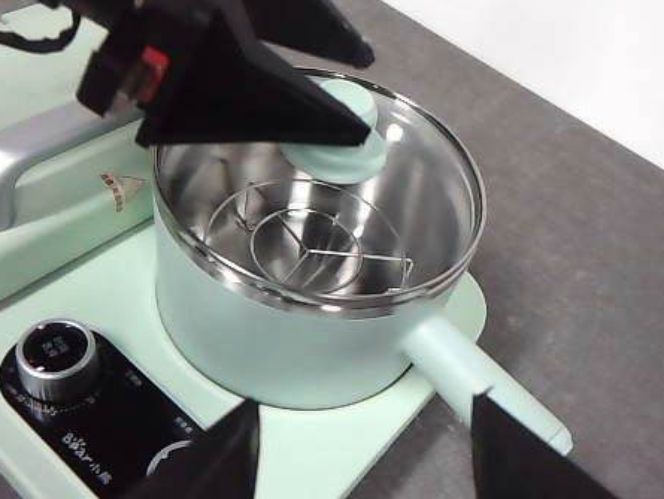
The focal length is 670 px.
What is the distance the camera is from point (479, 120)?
626 millimetres

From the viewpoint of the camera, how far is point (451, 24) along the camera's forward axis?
712 millimetres

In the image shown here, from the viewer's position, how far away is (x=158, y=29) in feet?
0.742

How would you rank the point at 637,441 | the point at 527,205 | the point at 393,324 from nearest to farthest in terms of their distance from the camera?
the point at 393,324
the point at 637,441
the point at 527,205

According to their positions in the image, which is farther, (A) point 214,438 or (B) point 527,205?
(B) point 527,205

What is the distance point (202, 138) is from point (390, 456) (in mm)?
220

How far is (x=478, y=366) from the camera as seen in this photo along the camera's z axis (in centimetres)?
29.1

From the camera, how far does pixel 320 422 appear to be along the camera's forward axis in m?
0.330

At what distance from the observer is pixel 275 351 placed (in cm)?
29.4

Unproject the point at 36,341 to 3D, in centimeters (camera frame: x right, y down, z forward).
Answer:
(-13.1, 4.1, 30.7)

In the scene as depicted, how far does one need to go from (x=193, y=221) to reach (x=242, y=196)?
0.155ft

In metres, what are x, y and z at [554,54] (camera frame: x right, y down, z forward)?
(0.218, -0.191, 0.655)

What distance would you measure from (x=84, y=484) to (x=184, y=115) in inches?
6.35

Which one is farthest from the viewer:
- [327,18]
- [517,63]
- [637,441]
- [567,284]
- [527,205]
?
[517,63]

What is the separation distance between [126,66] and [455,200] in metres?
0.172

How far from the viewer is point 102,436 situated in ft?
0.996

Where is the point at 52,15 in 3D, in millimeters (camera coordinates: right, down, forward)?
(-183, -154, 457)

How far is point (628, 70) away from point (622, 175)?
0.321ft

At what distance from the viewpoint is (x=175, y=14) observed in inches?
8.80

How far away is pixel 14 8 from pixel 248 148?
36.9 centimetres

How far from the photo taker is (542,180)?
58.4cm

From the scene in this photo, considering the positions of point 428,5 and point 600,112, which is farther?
point 428,5

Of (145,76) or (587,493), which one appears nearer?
(587,493)
